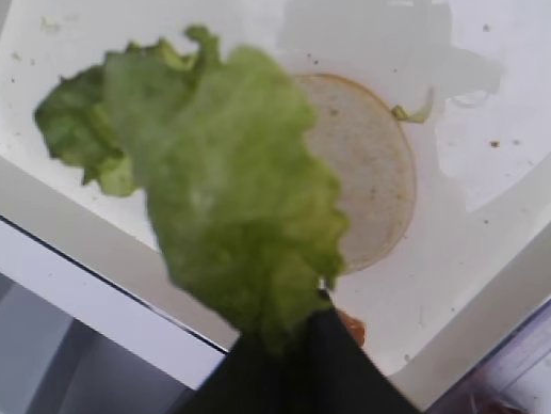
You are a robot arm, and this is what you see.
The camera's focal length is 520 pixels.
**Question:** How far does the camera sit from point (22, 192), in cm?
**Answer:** 24.5

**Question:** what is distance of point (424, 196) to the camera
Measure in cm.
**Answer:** 21.5

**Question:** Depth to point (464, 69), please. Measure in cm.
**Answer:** 19.1

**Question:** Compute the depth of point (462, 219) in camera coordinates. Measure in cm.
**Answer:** 21.6

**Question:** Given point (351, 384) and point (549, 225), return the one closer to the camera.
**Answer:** point (351, 384)

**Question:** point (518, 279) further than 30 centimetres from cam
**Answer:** no

